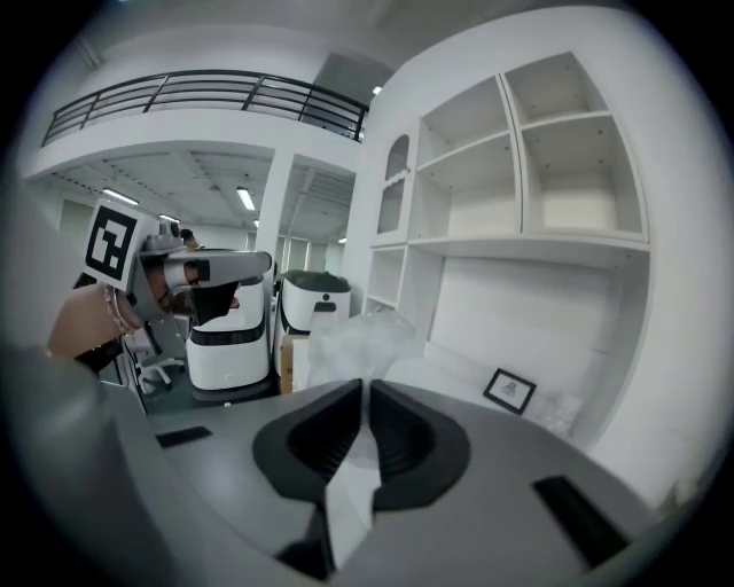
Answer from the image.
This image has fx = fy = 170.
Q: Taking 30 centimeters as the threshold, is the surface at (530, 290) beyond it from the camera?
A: Yes.
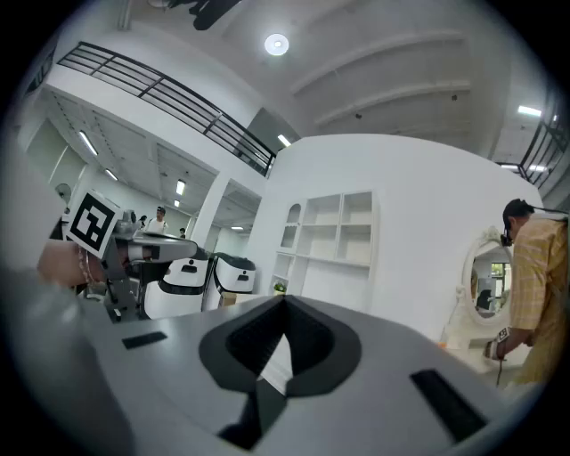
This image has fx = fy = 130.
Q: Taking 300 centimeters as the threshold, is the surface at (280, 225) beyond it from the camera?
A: No.
